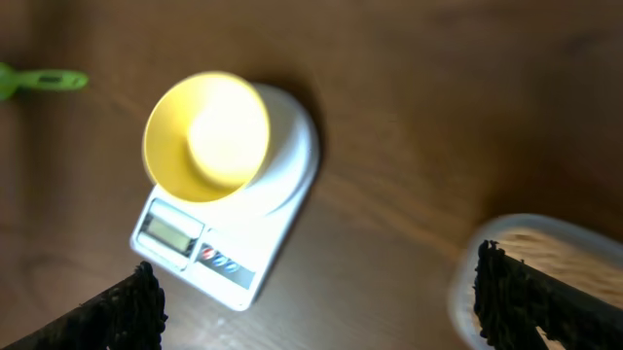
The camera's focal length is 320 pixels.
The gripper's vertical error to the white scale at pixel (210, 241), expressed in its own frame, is 12.9 cm down.
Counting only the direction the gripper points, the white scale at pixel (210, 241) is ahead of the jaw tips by 19.6 cm.
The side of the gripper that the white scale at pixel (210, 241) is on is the left.
